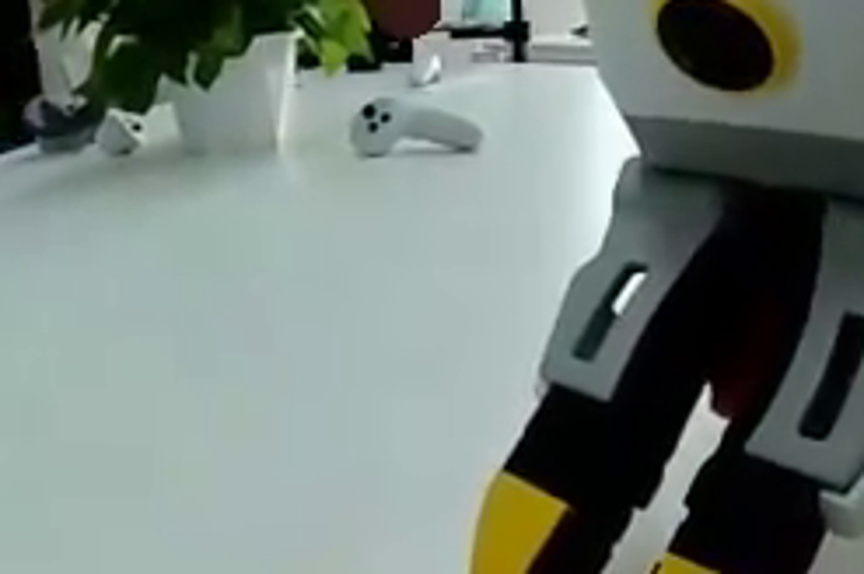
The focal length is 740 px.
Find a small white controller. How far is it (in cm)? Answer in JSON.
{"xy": [383, 124], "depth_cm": 67.2}
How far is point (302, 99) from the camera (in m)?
1.18
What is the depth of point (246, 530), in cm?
20.5
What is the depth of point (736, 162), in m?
0.15
